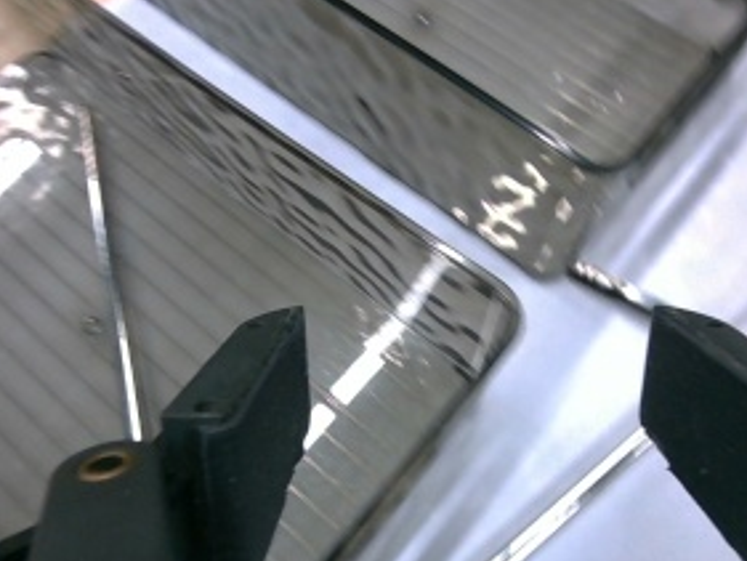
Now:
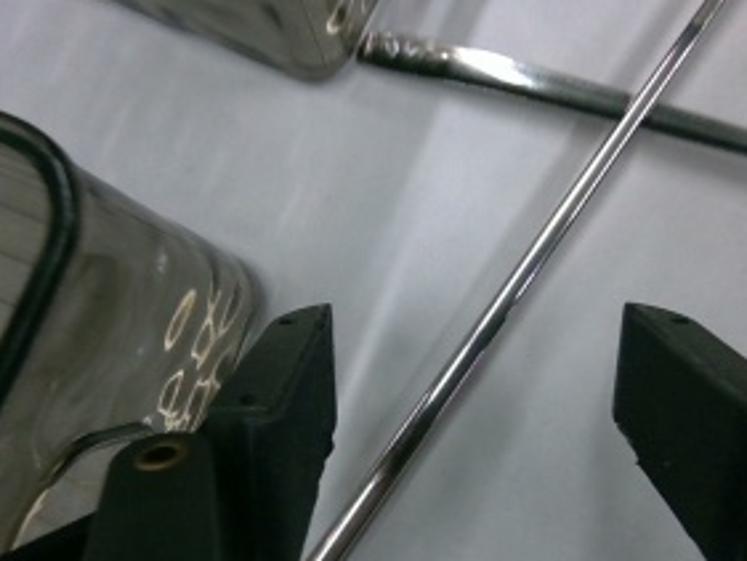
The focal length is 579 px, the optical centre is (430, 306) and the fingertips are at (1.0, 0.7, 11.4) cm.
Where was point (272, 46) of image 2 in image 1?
[519, 252]
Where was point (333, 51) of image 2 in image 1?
[556, 264]
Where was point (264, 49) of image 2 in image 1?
[514, 255]
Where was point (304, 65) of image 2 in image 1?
[537, 269]
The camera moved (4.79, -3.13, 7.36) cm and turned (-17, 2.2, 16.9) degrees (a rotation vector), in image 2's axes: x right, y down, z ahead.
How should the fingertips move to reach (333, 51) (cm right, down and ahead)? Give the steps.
In image 1: (556, 264)
Lens distortion: small
With the camera's turn undone = (556, 264) rotated by (17, -2.2, -16.9) degrees = (497, 50)
Disparity in x = 497 - 333 = 164 px
Pixels from centre = 497 - 430 = 67 px
Depth = (focal length * move right - pixels from centre * move ahead) / disparity = (579 * 4.79 - 67 * 7.36) / 164 = (2773.41 - 493.12) / 164 = 2280.29 / 164 = 13.9 cm
Right of the camera = (x - centre x) * depth / focal length = (333 - 430) * 13.9 / 579 = -2.3 cm
Down from the camera = (y - centre y) * depth / focal length = (51 - 306) * 13.9 / 579 = -6.1 cm
From the fingertips = (right, down, depth) - fingertips = (-2.3, -6.1, 13.9) - (1.0, 0.7, 11.4) = (-3.3, -6.8, 2.5) cm
Would the fingertips close on that exact spot? no
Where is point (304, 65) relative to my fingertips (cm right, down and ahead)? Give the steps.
In image 1: (537, 269)
Lens distortion: small
With the camera's turn undone = (537, 269) rotated by (17, -2.2, -16.9) degrees = (479, 62)
Disparity in x = 479 - 304 = 175 px
Pixels from centre = 479 - 430 = 49 px
Depth = (focal length * move right - pixels from centre * move ahead) / disparity = (579 * 4.79 - 49 * 7.36) / 175 = (2773.41 - 360.64) / 175 = 2412.77 / 175 = 13.8 cm
Right of the camera = (x - centre x) * depth / focal length = (304 - 430) * 13.8 / 579 = -3.0 cm
Down from the camera = (y - centre y) * depth / focal length = (65 - 306) * 13.8 / 579 = -5.7 cm
From the fingertips = (right, down, depth) - fingertips = (-3.0, -5.7, 13.8) - (1.0, 0.7, 11.4) = (-4.0, -6.4, 2.4) cm
Would the fingertips close on that exact spot? no
